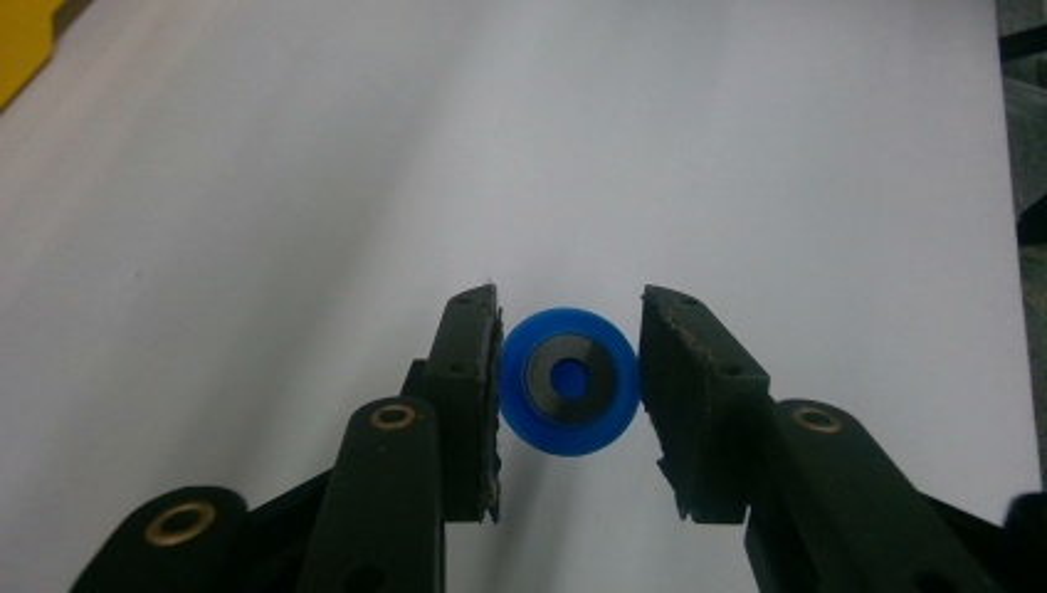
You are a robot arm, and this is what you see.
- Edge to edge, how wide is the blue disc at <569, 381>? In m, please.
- Roughly 0.023 m.
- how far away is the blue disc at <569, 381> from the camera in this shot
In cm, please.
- Roughly 8.9 cm.
